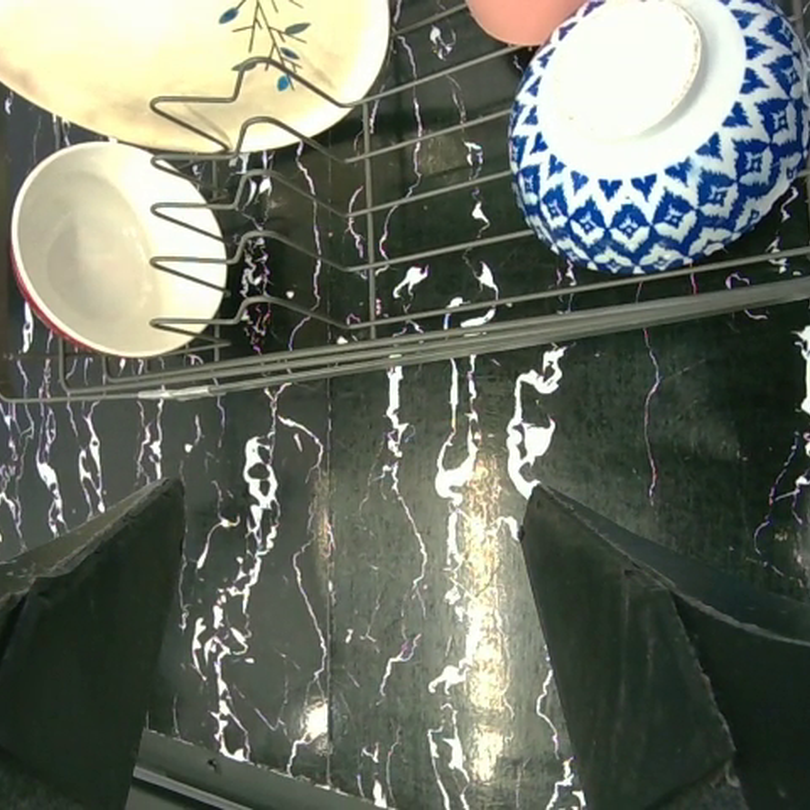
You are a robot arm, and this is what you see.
side offset from the fingertips to the blue-and-white patterned bowl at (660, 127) (cm; count left as positive): -10.7
axial distance tip to the blue-and-white patterned bowl (cm): 13.8
